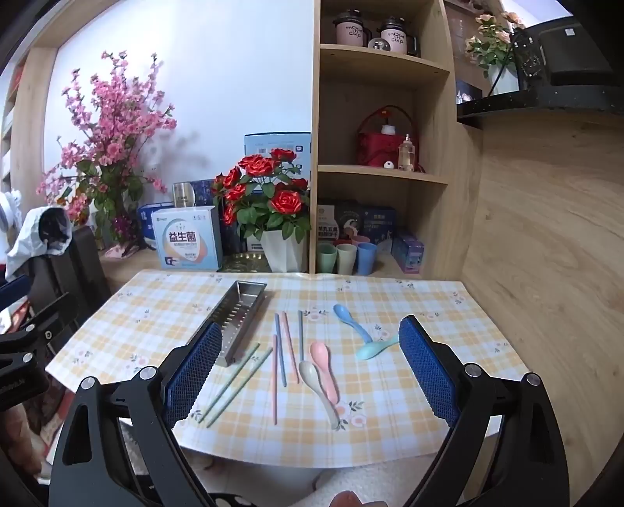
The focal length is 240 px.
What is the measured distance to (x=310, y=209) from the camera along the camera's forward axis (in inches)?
26.74

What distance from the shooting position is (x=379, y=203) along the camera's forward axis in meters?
1.002

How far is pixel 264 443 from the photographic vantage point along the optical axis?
0.287 metres

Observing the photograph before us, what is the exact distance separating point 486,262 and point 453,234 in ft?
0.481

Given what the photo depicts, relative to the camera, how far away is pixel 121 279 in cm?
78.9

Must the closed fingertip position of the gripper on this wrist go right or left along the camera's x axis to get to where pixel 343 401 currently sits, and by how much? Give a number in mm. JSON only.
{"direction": "right", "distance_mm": 60}

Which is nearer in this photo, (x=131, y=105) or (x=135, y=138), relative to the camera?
(x=131, y=105)

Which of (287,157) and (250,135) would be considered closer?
(287,157)

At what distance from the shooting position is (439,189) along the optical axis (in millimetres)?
684

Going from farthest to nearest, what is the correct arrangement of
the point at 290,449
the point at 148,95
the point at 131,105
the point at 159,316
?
the point at 148,95, the point at 131,105, the point at 159,316, the point at 290,449

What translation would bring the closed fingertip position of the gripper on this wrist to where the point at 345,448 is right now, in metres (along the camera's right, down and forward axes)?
(0.055, 0.250, 0.150)

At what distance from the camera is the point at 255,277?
771 mm

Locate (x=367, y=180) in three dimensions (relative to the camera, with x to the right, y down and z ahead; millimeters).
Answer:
(252, -332, 965)

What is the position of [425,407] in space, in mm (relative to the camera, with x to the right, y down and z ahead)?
(207, 262, 329)

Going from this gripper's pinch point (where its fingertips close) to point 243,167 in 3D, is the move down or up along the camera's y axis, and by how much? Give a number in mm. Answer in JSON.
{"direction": "up", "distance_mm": 302}

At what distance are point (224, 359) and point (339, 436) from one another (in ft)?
0.830

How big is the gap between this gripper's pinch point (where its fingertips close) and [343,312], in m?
0.474

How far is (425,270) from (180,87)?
1.347 meters

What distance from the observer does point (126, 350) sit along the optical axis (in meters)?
0.424

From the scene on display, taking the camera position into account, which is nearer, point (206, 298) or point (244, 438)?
point (244, 438)

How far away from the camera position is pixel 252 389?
38.6cm

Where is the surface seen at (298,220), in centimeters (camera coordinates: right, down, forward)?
(-2.7, -10.8, 66.2)

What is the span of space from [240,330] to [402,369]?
1.141 feet

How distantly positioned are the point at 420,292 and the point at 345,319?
29.6 cm

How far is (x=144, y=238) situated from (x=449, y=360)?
1330 millimetres

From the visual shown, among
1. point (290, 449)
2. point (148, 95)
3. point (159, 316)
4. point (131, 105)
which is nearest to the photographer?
point (290, 449)

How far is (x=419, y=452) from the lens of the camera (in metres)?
0.252
